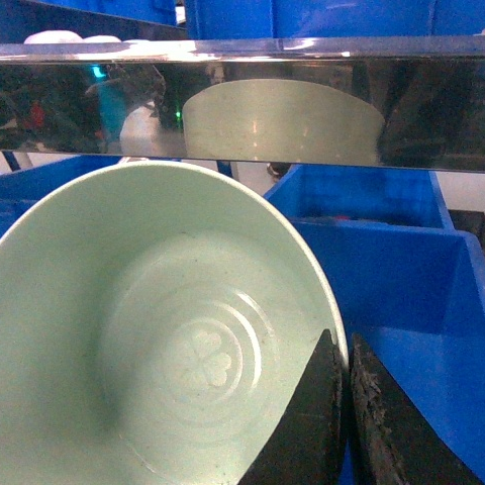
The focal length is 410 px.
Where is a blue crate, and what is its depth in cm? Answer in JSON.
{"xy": [404, 197], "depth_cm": 95.8}
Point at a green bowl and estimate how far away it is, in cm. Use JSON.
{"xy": [153, 308], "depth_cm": 14.8}
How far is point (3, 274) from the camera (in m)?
0.12
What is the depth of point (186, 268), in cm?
14.5
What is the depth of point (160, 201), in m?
0.13
